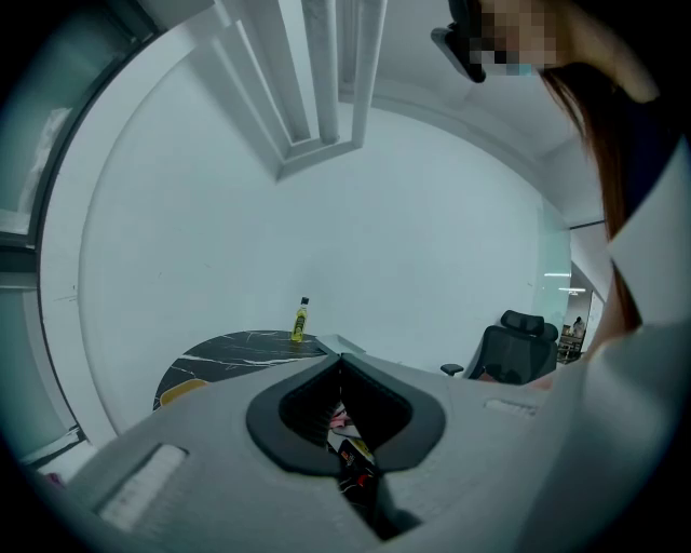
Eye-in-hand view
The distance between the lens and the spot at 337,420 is 8.5 in.
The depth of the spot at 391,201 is 40.6 in.
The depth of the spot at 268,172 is 36.4 in.
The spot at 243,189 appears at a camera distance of 29.8 in.
